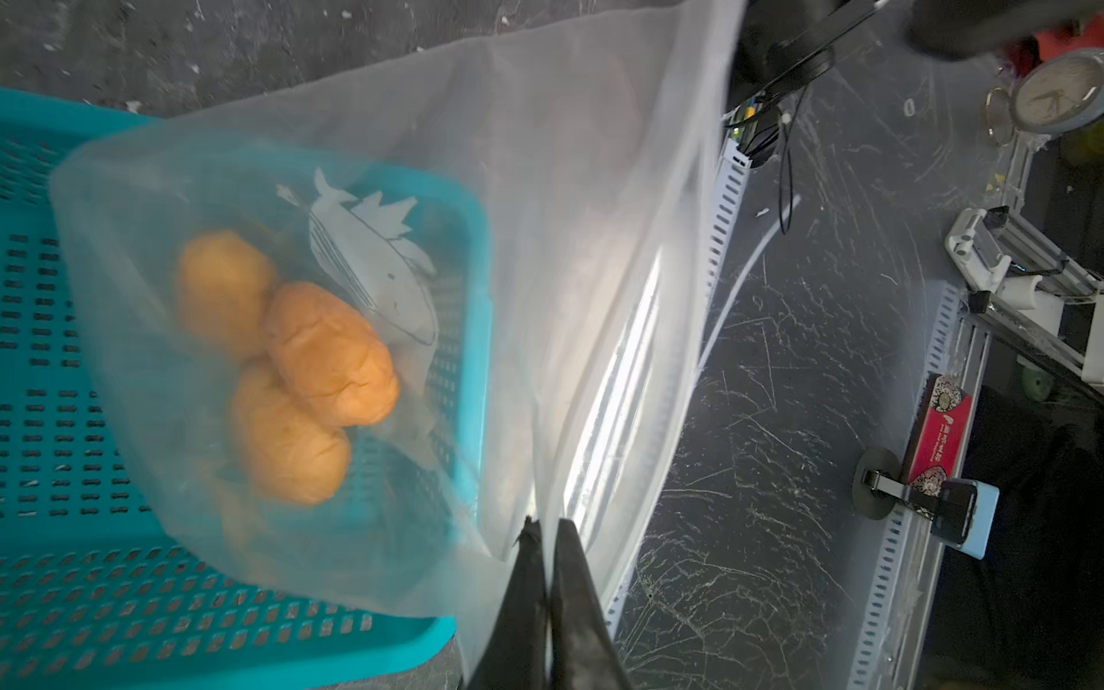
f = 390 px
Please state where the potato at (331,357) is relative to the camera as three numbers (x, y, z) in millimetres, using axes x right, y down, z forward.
-122, 15, 214
